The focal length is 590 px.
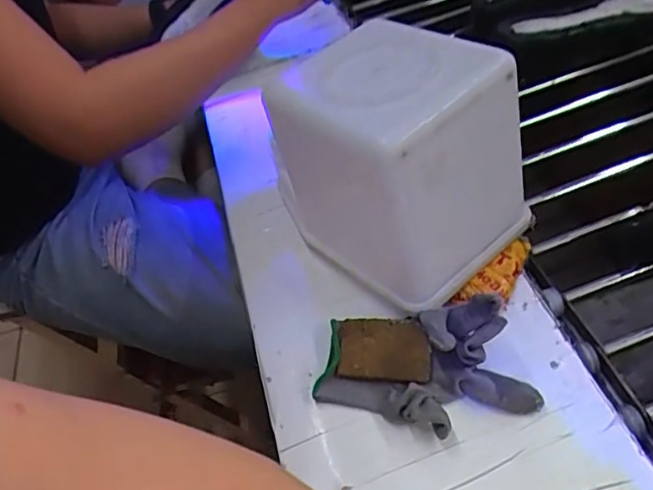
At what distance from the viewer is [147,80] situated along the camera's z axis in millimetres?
622

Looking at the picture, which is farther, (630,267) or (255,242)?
(255,242)

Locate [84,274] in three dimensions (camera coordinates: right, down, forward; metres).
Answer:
(-0.288, 0.035, 0.702)

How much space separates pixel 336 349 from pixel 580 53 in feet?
1.66

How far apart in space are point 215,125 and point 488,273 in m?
0.43

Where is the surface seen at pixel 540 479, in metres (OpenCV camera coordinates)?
(0.139, 0.153, 0.384)

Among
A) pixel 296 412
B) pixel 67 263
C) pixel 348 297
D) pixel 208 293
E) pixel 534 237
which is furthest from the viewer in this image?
pixel 67 263

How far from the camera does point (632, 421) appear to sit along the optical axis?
42.6cm

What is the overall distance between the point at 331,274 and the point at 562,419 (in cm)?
21.6

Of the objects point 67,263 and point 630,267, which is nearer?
point 630,267

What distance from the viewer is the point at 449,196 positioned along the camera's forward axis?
0.42m

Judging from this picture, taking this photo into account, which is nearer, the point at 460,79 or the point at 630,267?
the point at 460,79

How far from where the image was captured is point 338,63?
440mm

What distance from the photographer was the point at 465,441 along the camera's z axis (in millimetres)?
411

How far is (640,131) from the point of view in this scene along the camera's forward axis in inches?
25.99

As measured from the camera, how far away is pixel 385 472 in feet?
1.33

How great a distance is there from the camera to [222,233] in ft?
2.40

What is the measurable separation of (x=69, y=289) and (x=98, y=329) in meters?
0.06

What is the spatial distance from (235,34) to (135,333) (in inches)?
14.19

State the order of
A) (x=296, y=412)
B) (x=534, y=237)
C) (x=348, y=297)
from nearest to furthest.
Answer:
(x=296, y=412) < (x=348, y=297) < (x=534, y=237)

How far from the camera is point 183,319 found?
0.67m

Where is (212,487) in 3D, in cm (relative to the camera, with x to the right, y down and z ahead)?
(-4.4, 9.4, 22.9)

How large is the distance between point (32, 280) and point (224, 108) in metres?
0.32
